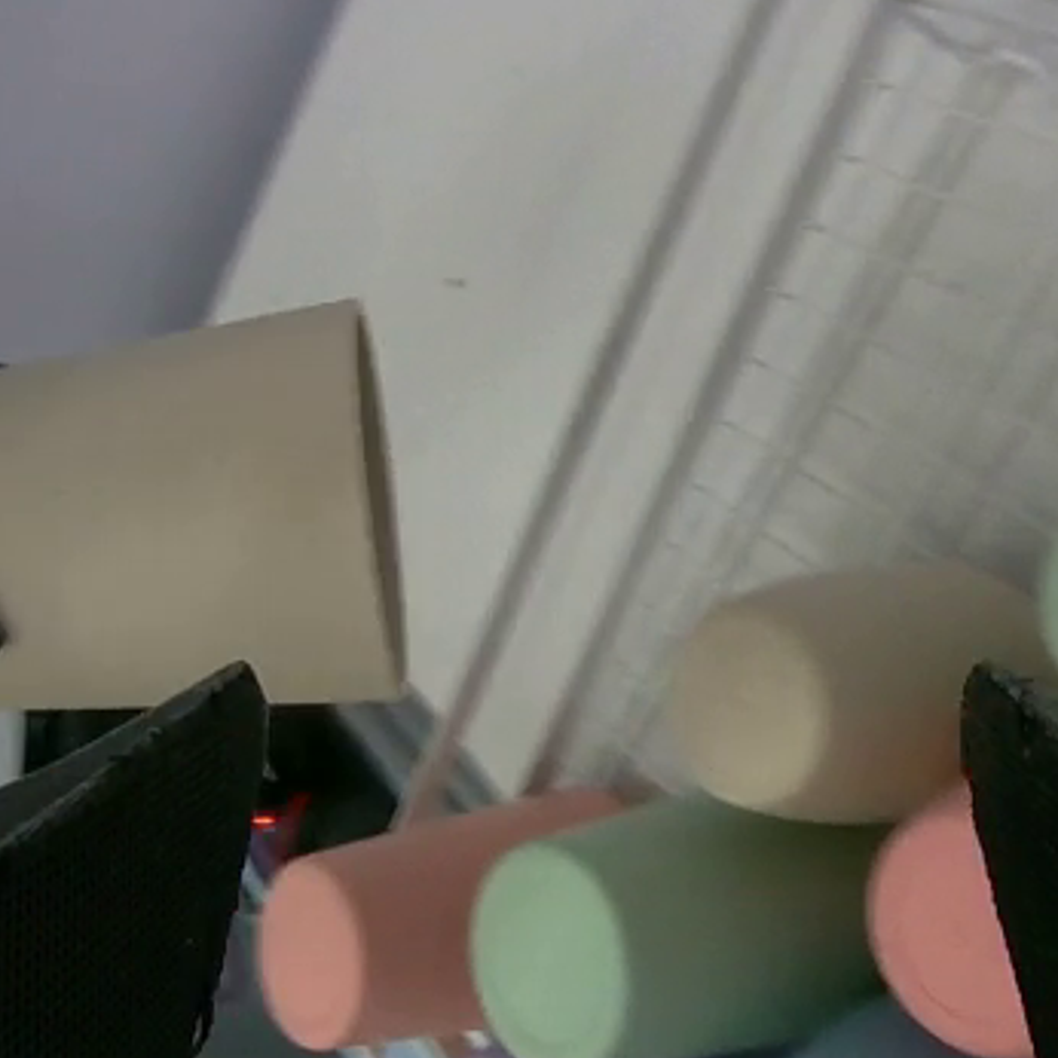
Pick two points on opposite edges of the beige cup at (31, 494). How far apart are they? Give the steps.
Real size ≈ 6.8 cm
Endpoints: (9, 368), (69, 708)
Apparent size = √((69 - 9)² + (708 - 368)²) = 345 px
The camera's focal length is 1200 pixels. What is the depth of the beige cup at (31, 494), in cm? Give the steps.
Depth = focal length × real size / apparent size = 1200 × 6.8 / 345 = 23.7 cm
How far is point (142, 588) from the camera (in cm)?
22.0
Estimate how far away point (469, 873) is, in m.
0.405
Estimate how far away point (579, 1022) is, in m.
0.298
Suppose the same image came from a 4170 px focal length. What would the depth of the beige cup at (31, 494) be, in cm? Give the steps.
Depth = focal length × real size / apparent size = 4170 × 6.8 / 345 = 82.2 cm
